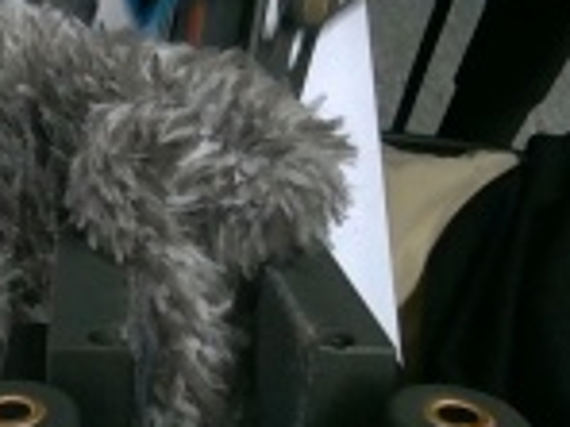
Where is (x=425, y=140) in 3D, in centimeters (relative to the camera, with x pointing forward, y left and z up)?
(53.0, -8.0, 4.4)

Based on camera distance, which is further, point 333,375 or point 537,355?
point 537,355

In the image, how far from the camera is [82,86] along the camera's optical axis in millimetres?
110

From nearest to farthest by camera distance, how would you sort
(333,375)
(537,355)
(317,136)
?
(333,375)
(317,136)
(537,355)

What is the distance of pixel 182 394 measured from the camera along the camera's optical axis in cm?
8.7

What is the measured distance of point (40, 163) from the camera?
0.376 ft

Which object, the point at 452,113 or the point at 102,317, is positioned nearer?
the point at 102,317

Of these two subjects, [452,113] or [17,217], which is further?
[452,113]

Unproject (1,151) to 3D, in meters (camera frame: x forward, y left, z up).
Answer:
(0.118, 0.042, 0.009)

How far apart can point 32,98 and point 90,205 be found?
2.8 cm

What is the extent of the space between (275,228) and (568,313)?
29.0 centimetres

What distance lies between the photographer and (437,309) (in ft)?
1.304

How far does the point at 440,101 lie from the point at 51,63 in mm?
1119

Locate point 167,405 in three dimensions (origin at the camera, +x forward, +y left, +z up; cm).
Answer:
(8.7, 1.2, -2.0)

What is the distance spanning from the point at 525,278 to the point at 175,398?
0.319 meters

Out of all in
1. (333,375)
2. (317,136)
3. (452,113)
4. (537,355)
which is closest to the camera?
(333,375)

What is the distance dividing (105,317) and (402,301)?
1.098ft

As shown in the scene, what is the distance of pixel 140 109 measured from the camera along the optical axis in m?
0.102

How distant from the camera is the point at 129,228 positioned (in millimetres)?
92

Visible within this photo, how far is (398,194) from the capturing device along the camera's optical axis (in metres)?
0.433

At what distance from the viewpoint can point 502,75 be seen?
57.5 cm

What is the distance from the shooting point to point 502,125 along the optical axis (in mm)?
618

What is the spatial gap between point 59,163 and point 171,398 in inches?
1.61
